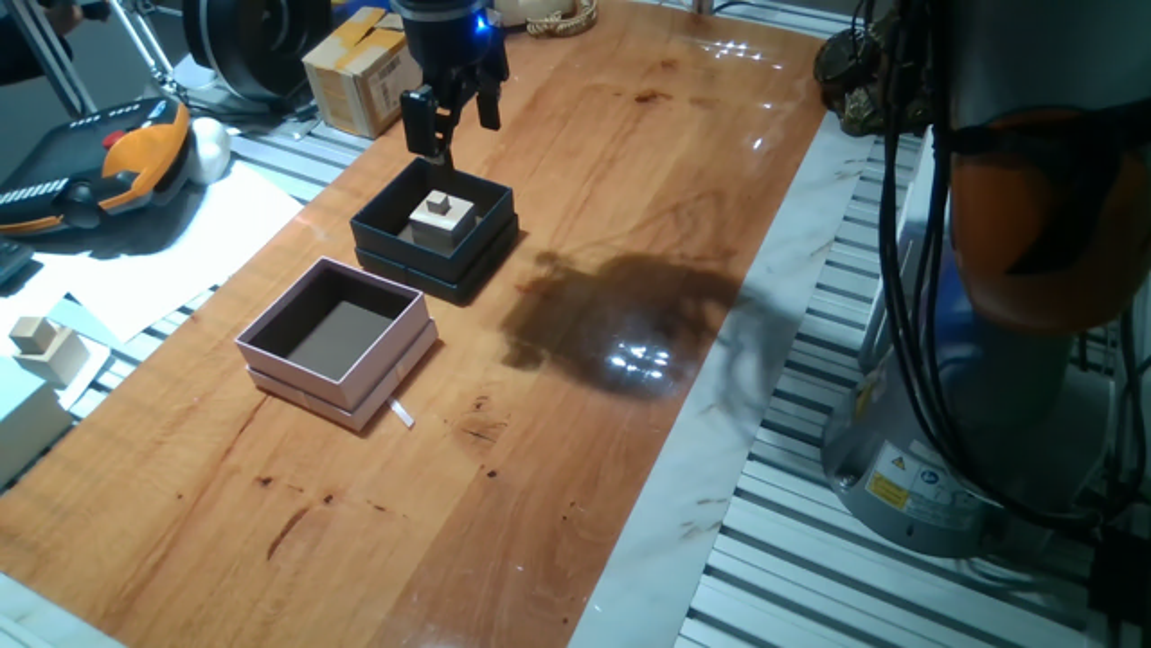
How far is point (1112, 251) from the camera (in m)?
0.471
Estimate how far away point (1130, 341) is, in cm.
50.9
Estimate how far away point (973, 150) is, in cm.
49.2
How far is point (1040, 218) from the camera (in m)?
0.477
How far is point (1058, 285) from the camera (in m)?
0.488
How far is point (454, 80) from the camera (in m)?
0.753
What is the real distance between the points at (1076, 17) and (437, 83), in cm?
49.3
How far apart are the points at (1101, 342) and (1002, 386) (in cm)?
15.0
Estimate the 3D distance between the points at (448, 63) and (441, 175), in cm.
11.3
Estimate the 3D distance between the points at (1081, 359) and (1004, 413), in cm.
14.0
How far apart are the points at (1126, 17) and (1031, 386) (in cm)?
30.8
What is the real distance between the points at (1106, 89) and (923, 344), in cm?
27.7
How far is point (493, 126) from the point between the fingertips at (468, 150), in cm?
4.3
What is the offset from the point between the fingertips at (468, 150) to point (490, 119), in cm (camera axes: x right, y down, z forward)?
2.0, -3.5, 1.6
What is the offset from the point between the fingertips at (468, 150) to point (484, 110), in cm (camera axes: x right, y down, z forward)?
1.5, -4.3, 1.1
